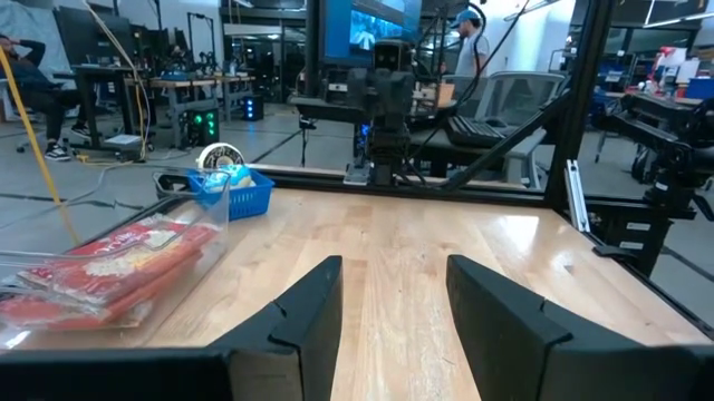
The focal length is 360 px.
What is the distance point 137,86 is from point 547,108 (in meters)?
4.348

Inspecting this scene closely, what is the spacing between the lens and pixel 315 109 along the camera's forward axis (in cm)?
120.1

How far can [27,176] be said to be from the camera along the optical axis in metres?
3.133

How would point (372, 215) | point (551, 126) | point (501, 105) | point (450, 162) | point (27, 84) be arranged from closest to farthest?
point (372, 215), point (551, 126), point (450, 162), point (501, 105), point (27, 84)

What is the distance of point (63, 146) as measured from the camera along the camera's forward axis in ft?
12.107

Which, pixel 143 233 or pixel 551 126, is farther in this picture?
pixel 551 126

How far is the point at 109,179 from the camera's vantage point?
3195 mm

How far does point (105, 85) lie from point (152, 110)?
52.8cm

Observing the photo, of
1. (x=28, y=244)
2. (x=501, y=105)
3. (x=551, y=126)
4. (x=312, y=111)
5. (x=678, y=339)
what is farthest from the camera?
(x=28, y=244)

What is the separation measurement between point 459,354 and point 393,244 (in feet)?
0.740

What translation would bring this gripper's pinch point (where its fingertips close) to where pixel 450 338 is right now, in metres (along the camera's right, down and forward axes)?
(0.079, 0.114, 0.247)

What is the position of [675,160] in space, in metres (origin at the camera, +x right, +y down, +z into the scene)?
(0.605, -0.083, 0.685)

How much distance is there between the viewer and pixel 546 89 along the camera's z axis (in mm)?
1719

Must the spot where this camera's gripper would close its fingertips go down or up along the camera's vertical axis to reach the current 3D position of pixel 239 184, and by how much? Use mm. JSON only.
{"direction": "up", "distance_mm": 51}

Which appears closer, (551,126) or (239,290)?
(239,290)

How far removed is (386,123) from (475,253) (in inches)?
12.25

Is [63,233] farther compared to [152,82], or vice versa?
[152,82]

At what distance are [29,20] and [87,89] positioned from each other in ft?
4.637

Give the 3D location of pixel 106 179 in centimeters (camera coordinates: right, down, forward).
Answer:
(-225.7, -21.5, 318.8)

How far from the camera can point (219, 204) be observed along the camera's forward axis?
1.504 feet

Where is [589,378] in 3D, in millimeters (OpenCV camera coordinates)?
(31, 24, 49)

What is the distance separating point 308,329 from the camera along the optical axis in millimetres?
64

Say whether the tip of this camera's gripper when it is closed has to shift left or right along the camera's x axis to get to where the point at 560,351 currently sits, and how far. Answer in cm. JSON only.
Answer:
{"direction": "right", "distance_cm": 2.1}

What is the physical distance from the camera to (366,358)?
1.065ft

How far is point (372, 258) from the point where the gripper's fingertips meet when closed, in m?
0.392

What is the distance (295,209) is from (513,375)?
60.1 centimetres

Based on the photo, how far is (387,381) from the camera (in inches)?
11.86
